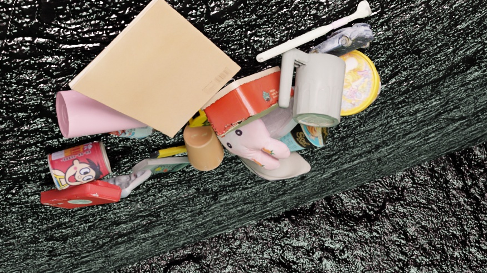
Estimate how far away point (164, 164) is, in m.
1.16
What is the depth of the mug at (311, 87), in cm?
83.9
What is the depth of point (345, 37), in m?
0.83
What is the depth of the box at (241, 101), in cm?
83.7
